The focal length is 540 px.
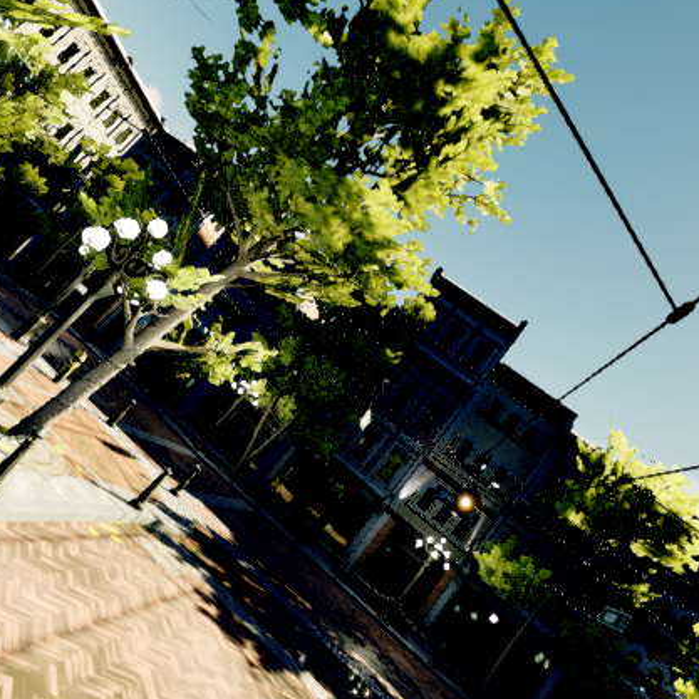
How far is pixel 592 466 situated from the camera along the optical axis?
2109 centimetres

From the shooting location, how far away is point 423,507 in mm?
25056

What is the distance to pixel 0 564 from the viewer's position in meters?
5.33

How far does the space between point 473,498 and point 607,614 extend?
4.70m

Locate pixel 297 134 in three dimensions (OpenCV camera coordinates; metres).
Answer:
(-0.69, -2.83, 6.99)

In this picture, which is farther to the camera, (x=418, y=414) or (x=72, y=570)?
(x=418, y=414)

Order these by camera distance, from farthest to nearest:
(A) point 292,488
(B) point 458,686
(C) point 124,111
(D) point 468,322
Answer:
(C) point 124,111 > (D) point 468,322 > (A) point 292,488 > (B) point 458,686

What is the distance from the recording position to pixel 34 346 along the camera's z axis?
21.1 ft

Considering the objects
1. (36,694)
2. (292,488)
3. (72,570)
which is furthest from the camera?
(292,488)

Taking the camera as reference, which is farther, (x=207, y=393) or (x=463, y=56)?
(x=207, y=393)

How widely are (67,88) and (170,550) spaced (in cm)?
1816

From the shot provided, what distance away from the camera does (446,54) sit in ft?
24.3

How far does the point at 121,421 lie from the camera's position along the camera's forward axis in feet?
53.2

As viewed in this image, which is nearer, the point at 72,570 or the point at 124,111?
the point at 72,570

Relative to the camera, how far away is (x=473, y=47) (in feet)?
23.7

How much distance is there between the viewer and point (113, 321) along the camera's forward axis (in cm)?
2971

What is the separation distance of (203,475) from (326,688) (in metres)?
10.7

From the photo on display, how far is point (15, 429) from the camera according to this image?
7.99m

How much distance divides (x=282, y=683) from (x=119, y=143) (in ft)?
118

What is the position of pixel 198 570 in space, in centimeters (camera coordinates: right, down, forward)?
(-271, 395, 963)

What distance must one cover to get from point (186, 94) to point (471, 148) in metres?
3.85

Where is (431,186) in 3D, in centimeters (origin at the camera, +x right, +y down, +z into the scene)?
(113, -226, 738)

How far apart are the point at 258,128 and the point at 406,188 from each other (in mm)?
2302
